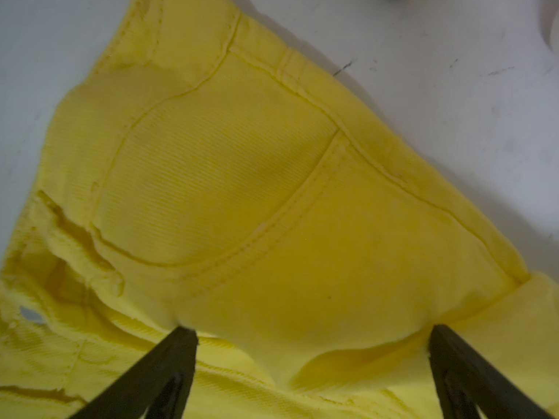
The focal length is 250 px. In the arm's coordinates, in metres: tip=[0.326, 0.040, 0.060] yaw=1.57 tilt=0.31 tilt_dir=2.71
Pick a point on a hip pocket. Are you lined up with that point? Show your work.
Hip pocket: pixel (210, 178)
Spot straight below the gripper: (303, 278)
Offset right in the image ≈ -0.038 m
Offset up in the image ≈ 0.057 m
Image right, in the arm's axes = (cos(yaw), sin(yaw)) = (cos(1.57), sin(1.57)) = (0.001, 1.000)
Image up, in the arm's axes = (-sin(yaw), cos(yaw)) = (-1.000, 0.001)
Move = offset right · image right + offset up · image up = -0.038 · (0.001, 1.000) + 0.057 · (-1.000, 0.001) = (-0.057, -0.038) m
Goal = tip + move = (0.326, 0.040) + (-0.057, -0.038) = (0.269, 0.002) m
Distance to move = √((-0.057)² + (-0.038)²) = 0.069 m
Lined up (within 0.02 m)? 0.069 ≥ 0.02, so no
